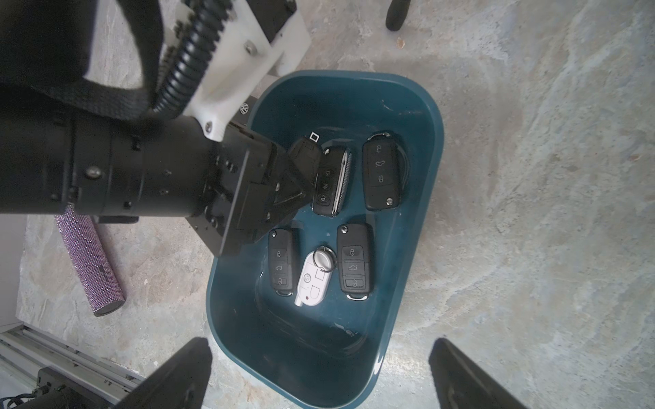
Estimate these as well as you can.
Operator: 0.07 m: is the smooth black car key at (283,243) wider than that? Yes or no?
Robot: no
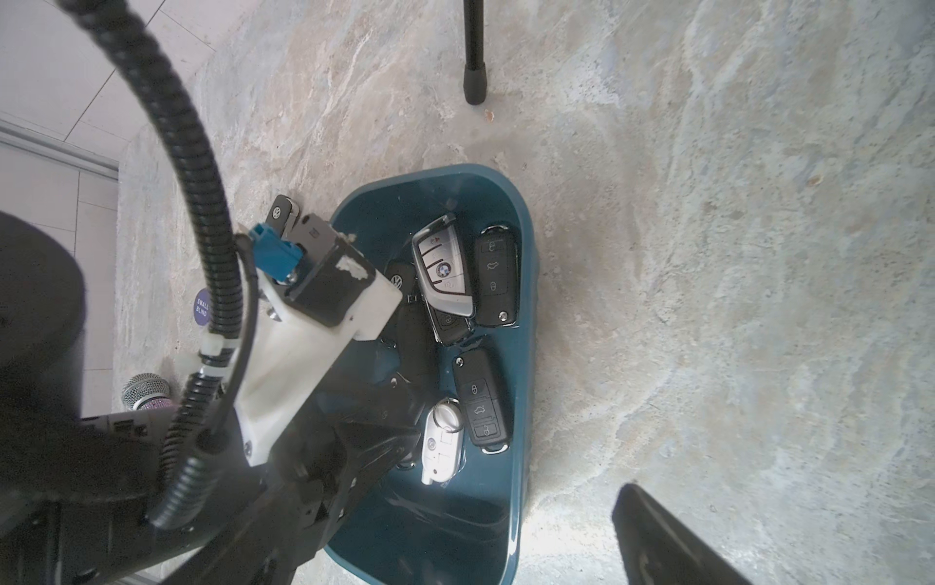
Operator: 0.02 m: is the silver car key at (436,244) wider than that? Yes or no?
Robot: yes
